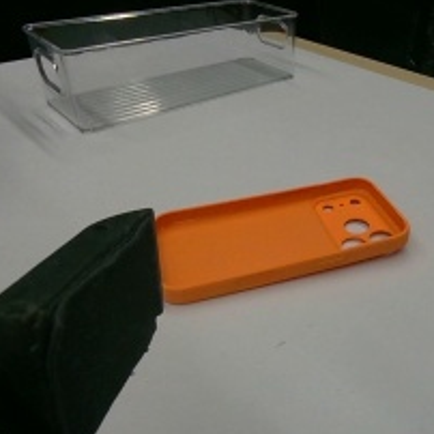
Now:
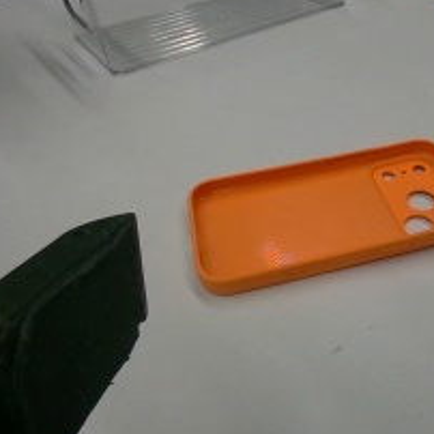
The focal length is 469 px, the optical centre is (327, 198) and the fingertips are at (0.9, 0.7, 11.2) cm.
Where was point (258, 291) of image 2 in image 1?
[211, 300]
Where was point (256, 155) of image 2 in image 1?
[212, 194]
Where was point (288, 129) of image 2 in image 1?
[241, 174]
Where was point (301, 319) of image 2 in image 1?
[250, 320]
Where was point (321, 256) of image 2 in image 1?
[267, 267]
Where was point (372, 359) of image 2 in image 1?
[312, 350]
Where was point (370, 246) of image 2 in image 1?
[311, 258]
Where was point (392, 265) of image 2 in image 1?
[329, 276]
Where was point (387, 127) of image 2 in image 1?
[328, 171]
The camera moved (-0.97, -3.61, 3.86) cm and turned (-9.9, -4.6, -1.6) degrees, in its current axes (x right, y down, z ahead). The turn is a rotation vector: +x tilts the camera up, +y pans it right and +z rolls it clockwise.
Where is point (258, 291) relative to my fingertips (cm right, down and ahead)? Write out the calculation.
In image 1: (211, 300)
Lens distortion: small
Without the rotation = (211, 300) rotated by (9.9, 4.6, 1.6) degrees = (251, 214)
Parallax in y = 214 - 291 = -77 px
Pixels from centre = 214 - 198 = 16 px
Depth = (focal length * move down - pixels from centre * move ahead) / parallax = (469 * (-3.61) - 16 * 3.86) / (-77) = (-1693.09 - 61.76) / (-77) = -1754.85 / (-77) = 22.8 cm
Right of the camera = (x - centre x) * depth / focal length = (258 - 327) * 22.8 / 469 = -3.4 cm
Down from the camera = (y - centre y) * depth / focal length = (291 - 198) * 22.8 / 469 = 4.5 cm
From the fingertips = (right, down, depth) - fingertips = (-3.4, 4.5, 22.8) - (0.9, 0.7, 11.2) = (-4.3, 3.8, 11.6) cm
Between the fingers? no
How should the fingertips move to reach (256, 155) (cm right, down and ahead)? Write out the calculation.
In image 1: (212, 194)
Lens distortion: small
Without the rotation = (212, 194) rotated by (9.9, 4.6, 1.6) degrees = (251, 110)
Parallax in y = 110 - 155 = -45 px
Pixels from centre = 110 - 198 = -88 px
Depth = (focal length * move down - pixels from centre * move ahead) / parallax = (469 * (-3.61) - (-88) * 3.86) / (-45) = (-1693.09 - (-339.68)) / (-45) = -1353.41 / (-45) = 30.1 cm
Right of the camera = (x - centre x) * depth / focal length = (256 - 327) * 30.1 / 469 = -4.6 cm
Down from the camera = (y - centre y) * depth / focal length = (155 - 198) * 30.1 / 469 = -2.8 cm
From the fingertips = (right, down, depth) - fingertips = (-4.6, -2.8, 30.1) - (0.9, 0.7, 11.2) = (-5.5, -3.5, 18.9) cm
Between the fingers? no
